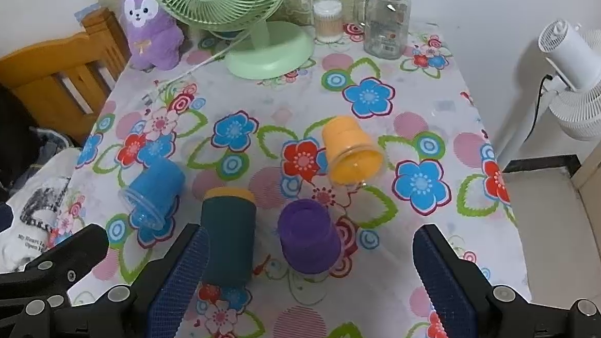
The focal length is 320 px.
<question>Could you work out how the purple cup at (311, 242) must move to reach the blue cup at (150, 196), in terms of the camera's left/right, up/down and forward/back? [cm] Use signs: + is right and up and forward.</question>
<answer>-19.8, 2.8, 6.8</answer>
<question>To reach the orange cup at (354, 156), which way would the blue cup at (150, 196) need to slide across the image, right or left?</question>
<answer>right</answer>
<question>I need the image direction: is the orange cup at (354, 156) up or down from the purple cup at (311, 242) in this shot?</question>
<answer>up</answer>
